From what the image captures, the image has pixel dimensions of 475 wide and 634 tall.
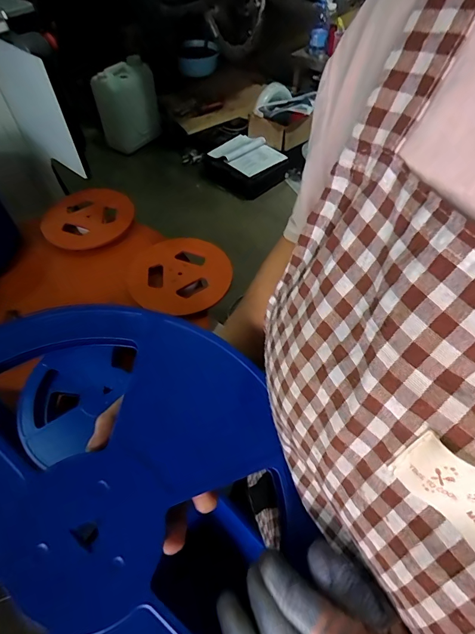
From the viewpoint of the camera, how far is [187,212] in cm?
178.8

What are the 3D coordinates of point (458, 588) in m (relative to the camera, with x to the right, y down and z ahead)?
(0.088, 0.108, 0.147)

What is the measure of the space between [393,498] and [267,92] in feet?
6.934

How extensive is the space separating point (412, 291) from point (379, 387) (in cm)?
4.3

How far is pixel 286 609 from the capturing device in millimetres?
218

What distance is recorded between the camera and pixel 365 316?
0.171 metres

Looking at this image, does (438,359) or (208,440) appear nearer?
(438,359)

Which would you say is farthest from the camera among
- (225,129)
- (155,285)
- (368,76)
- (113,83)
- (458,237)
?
(225,129)

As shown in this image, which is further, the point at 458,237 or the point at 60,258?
the point at 60,258

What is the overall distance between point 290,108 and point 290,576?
6.657ft

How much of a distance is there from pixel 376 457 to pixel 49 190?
1190mm

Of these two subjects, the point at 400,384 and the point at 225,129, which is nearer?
the point at 400,384

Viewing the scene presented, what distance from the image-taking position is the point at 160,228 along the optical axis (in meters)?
1.755

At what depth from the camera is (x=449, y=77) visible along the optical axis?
6.03 inches

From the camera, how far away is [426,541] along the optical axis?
15.8 centimetres

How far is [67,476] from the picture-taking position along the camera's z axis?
252 millimetres

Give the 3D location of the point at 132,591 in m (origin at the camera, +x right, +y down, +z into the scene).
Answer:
(-0.066, 0.173, 0.233)

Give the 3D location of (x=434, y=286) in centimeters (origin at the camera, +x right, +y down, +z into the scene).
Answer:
(7.7, -1.2, 14.5)

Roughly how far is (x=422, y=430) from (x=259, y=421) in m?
0.153

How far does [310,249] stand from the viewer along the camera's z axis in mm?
220

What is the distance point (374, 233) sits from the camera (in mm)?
178

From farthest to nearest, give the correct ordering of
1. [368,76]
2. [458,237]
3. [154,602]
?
[154,602]
[368,76]
[458,237]

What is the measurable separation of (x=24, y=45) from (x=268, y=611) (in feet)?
3.672
